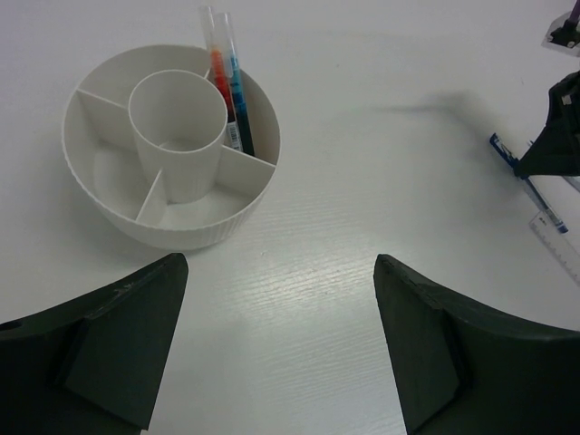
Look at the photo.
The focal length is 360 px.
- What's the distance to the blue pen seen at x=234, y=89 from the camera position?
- 11 inches
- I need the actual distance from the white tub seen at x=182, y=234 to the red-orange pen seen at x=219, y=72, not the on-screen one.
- 5 inches
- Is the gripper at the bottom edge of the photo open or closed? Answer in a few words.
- It is open
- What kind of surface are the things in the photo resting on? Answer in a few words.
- A plain white tabletop
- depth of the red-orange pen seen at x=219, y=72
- 10 inches
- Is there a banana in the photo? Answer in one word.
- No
